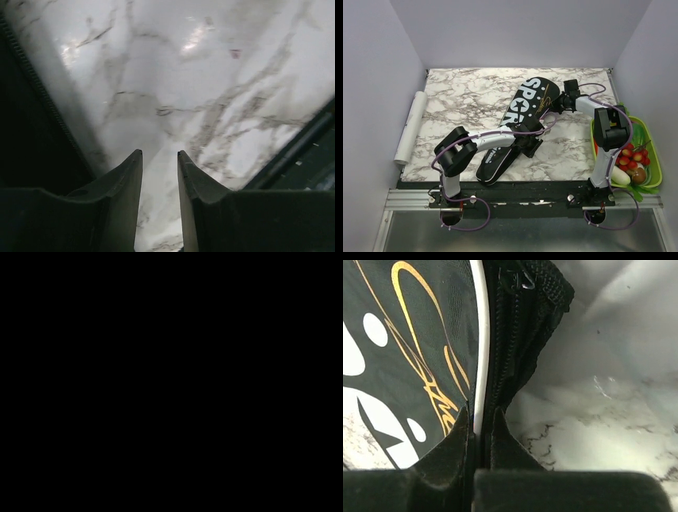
Depth-wise, the bag at pixel (375, 277) or the spot at (543, 296): which comes first?
Answer:
the spot at (543, 296)
the depth at the spot at (368, 421)?
Answer:
0.380 meters
Depth reading at the spot at (667, 503)?
Answer:
0.034 meters
Guess how far the spot at (549, 327) is from the lens.
Answer:
0.116 meters
Need depth of the spot at (596, 351) from the camera.
Answer:
0.123 meters
Depth reading at the spot at (466, 422)?
Answer:
0.122 meters
